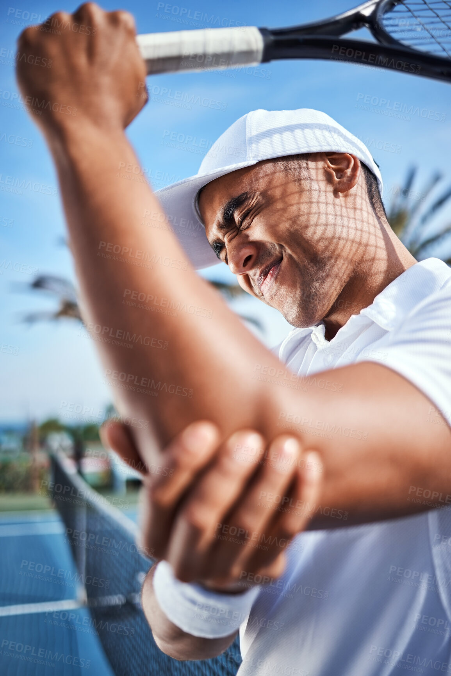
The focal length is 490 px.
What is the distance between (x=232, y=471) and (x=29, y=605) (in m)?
7.62

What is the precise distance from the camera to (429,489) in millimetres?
586

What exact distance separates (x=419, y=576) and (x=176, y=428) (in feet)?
2.26

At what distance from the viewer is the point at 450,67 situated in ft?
4.44

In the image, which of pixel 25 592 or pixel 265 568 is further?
pixel 25 592

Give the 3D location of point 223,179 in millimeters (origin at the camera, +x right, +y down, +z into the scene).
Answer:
(-6, -455, 1408)

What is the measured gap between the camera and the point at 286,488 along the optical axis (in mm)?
493

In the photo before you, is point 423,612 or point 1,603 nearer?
point 423,612

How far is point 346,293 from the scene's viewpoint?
137cm

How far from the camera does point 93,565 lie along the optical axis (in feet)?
19.1

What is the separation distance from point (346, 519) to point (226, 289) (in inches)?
370

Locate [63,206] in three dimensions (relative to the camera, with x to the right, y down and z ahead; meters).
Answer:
(-0.16, -0.13, 0.50)

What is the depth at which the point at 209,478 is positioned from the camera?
18.0 inches

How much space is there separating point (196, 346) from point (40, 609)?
7246mm

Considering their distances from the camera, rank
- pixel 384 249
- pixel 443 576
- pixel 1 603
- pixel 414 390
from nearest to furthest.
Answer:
pixel 414 390 < pixel 443 576 < pixel 384 249 < pixel 1 603

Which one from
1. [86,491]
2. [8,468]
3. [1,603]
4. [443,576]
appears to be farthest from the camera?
[8,468]

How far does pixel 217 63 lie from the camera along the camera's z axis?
0.99m

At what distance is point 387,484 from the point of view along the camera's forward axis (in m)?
0.53

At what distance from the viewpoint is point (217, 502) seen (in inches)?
17.9

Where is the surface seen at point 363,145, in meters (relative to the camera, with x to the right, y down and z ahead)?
(0.45, -0.62, 1.58)

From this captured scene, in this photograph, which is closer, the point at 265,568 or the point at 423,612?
the point at 265,568

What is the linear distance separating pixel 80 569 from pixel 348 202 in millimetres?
6029

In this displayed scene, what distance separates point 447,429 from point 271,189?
97cm
